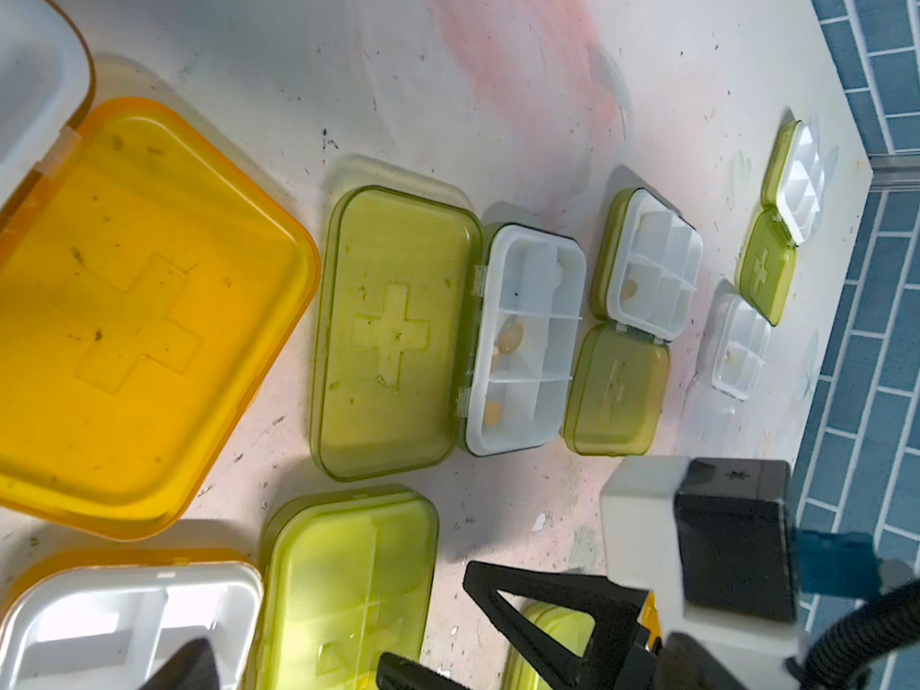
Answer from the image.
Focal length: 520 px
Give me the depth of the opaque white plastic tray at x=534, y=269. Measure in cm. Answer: 23 cm or so.
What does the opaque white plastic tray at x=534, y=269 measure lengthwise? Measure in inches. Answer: I make the opaque white plastic tray at x=534, y=269 about 4 in.
